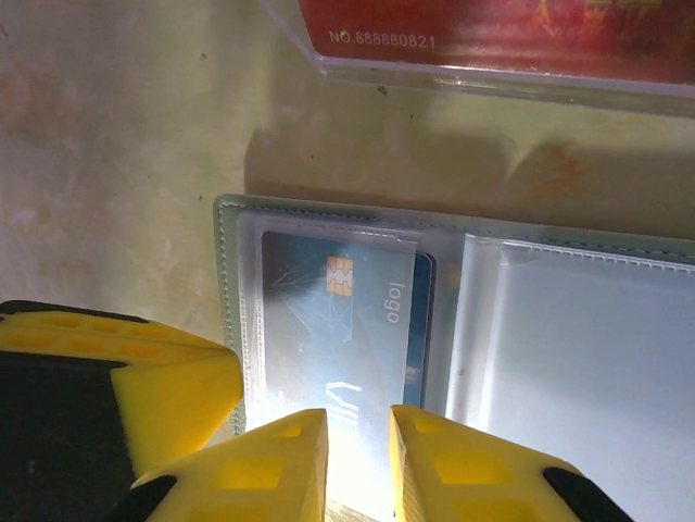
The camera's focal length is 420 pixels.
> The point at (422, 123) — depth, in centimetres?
Roughly 11.0 cm.
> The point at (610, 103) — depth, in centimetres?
Roughly 9.0 cm.
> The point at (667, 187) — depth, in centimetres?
Roughly 8.9 cm.
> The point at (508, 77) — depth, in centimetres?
Roughly 9.8 cm.
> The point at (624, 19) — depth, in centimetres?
Roughly 7.2 cm.
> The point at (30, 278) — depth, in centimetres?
Roughly 22.9 cm.
